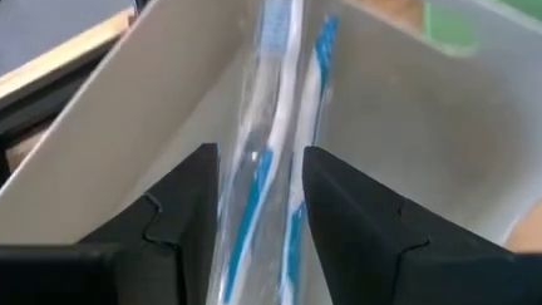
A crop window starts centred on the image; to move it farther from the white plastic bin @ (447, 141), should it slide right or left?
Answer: left
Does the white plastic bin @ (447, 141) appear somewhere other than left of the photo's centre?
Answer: yes
